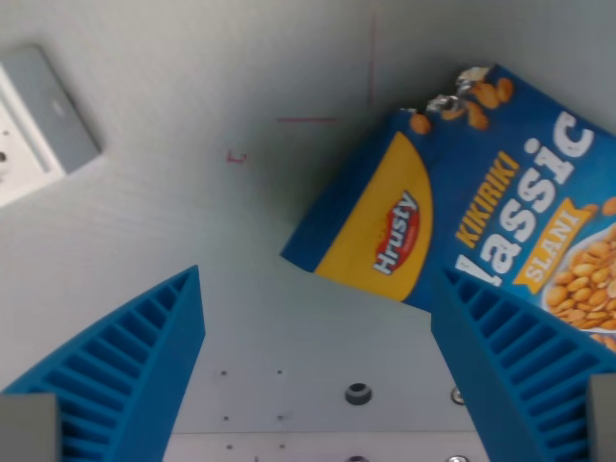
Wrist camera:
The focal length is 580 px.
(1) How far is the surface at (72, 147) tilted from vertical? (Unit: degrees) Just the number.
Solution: 3
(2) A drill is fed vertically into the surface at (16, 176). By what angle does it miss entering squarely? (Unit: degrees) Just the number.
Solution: 3
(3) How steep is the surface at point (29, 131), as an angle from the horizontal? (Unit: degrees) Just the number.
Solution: 37
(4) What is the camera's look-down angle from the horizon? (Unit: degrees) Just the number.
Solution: 68
